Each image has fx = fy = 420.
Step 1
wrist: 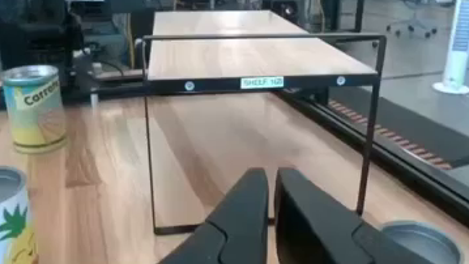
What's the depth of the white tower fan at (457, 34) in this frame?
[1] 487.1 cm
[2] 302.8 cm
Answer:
2
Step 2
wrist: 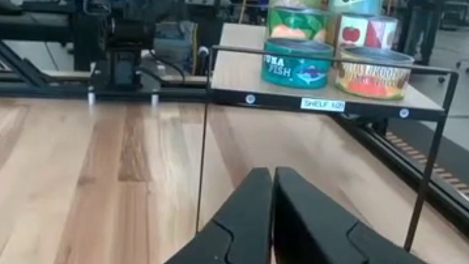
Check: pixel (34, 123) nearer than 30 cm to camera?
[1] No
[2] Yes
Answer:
1
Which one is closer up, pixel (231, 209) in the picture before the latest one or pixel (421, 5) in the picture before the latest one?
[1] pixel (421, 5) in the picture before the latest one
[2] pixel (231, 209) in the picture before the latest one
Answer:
2
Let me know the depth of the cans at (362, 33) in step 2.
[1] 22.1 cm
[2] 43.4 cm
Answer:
2
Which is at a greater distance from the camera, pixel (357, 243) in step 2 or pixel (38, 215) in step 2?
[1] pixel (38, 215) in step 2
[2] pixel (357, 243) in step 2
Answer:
1
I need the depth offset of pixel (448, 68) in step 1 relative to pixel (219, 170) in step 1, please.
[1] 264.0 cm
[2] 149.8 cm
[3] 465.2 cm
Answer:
1
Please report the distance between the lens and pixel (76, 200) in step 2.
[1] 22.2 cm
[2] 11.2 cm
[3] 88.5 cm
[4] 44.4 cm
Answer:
4
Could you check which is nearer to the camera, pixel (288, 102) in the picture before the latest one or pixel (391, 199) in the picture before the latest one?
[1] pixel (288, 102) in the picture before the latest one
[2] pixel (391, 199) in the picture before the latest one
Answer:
2
